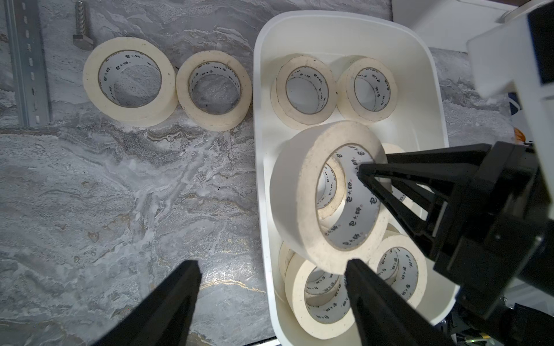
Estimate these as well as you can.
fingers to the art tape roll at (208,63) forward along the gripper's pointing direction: 27.4 centimeters
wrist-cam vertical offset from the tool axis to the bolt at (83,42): Up by 10.7 centimeters
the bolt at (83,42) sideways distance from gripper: Left by 27.7 centimeters
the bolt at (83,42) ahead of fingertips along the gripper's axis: 26.5 centimeters
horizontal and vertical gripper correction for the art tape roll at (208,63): Left by 10.0 centimeters, up by 8.1 centimeters
